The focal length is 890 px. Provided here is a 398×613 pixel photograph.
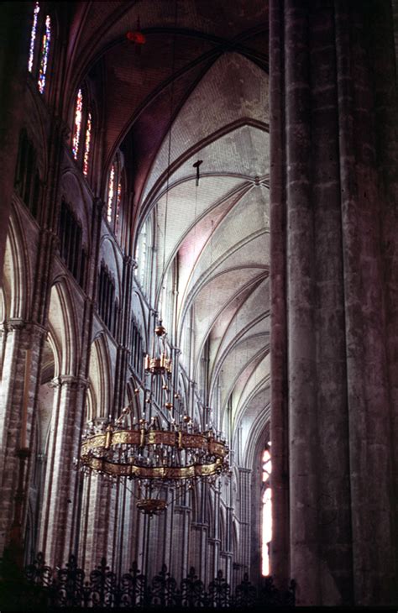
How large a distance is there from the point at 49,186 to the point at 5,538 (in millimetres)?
7666

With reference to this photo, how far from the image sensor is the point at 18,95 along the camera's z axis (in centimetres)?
856

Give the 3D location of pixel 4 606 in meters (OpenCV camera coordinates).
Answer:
(-1.69, 2.61, 7.77)

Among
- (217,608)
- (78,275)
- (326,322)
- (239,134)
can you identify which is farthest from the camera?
(239,134)

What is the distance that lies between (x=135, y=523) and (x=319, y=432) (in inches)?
718

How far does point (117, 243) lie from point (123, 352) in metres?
3.09

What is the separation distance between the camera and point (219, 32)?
2377 centimetres

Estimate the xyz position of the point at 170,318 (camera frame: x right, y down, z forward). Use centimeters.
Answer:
(-105, 44, 3228)

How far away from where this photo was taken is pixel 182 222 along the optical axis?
3014 cm

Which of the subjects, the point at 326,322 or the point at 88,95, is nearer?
the point at 326,322

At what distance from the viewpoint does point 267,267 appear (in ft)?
113

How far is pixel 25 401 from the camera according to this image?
993cm

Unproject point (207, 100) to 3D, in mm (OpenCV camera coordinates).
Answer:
(256, -5993, 25953)

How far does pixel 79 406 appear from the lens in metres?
21.1

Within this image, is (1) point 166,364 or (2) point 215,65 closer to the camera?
(1) point 166,364

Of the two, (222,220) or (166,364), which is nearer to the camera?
(166,364)

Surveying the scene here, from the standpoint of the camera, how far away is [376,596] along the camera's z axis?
8.02m

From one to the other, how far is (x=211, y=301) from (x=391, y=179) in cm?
2654

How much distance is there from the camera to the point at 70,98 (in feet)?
69.1

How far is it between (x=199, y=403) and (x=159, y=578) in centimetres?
2880

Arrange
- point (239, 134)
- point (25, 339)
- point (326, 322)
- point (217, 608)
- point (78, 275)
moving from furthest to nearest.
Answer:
point (239, 134), point (78, 275), point (25, 339), point (326, 322), point (217, 608)

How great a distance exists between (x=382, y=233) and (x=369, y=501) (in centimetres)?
291

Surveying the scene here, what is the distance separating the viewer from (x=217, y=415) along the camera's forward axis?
41094 millimetres
